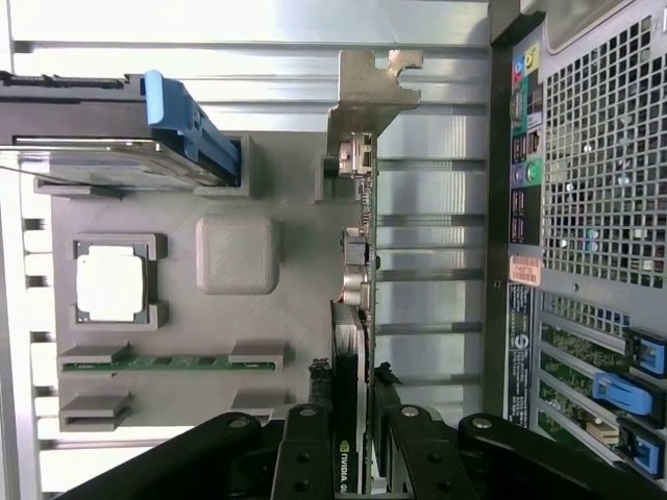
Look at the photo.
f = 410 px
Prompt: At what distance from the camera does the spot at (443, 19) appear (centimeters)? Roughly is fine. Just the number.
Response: 29

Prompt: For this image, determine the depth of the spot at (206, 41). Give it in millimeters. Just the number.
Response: 281

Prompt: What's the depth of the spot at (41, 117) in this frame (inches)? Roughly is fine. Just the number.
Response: 5

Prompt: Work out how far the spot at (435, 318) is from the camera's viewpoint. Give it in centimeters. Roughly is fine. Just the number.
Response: 30

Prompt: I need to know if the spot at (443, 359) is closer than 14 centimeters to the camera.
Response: nope

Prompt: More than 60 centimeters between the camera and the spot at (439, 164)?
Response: nope

